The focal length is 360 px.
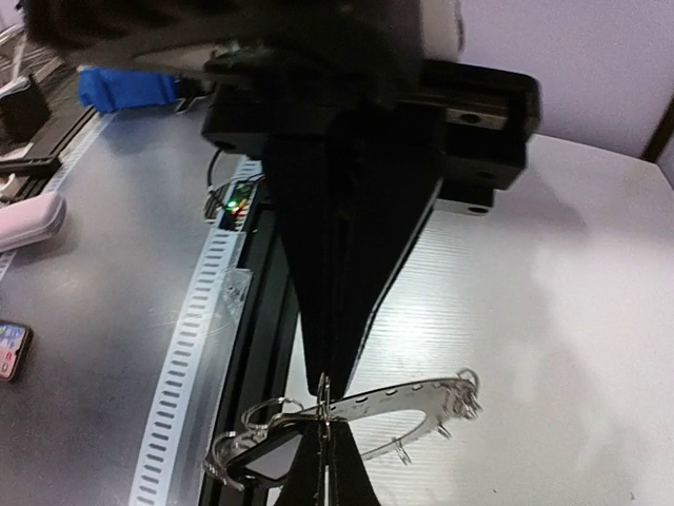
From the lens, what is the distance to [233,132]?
9.7 cm

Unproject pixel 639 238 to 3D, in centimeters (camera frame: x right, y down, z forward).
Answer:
(49.1, -2.2, 42.0)

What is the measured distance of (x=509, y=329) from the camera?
1.138ft

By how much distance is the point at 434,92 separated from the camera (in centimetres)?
8.8

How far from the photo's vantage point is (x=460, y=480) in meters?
0.26

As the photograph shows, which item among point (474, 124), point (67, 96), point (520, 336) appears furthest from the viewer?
point (67, 96)

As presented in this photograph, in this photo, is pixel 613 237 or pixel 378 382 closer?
pixel 378 382

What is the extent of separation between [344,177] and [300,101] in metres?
0.02

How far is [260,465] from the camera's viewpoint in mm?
101

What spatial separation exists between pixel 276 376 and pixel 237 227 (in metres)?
0.20

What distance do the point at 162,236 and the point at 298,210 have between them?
0.39m

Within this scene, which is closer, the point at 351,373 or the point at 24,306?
the point at 351,373

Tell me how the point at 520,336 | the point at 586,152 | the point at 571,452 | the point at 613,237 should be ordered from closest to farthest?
1. the point at 571,452
2. the point at 520,336
3. the point at 613,237
4. the point at 586,152

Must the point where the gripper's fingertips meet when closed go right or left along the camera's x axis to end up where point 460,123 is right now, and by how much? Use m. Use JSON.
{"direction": "right", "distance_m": 0.038}

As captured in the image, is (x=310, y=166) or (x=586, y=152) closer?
(x=310, y=166)

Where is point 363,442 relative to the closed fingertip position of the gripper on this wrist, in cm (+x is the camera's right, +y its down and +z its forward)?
(3.1, 11.4, 19.3)

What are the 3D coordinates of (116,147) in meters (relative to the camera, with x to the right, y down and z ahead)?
(-0.383, -0.191, 0.560)

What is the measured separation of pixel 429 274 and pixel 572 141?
536 mm

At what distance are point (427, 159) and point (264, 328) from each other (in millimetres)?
301

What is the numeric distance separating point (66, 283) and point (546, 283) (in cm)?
60.4

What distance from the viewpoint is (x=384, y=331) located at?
352mm

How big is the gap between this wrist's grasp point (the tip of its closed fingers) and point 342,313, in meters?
0.04

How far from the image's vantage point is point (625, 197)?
47.4 cm

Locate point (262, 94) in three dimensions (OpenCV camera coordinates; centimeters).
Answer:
(-1.9, -4.5, 9.6)

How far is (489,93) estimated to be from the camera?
84 mm

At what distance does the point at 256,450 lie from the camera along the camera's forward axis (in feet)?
0.32

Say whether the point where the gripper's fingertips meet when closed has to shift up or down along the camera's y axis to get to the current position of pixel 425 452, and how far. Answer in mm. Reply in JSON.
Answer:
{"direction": "down", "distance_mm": 125}
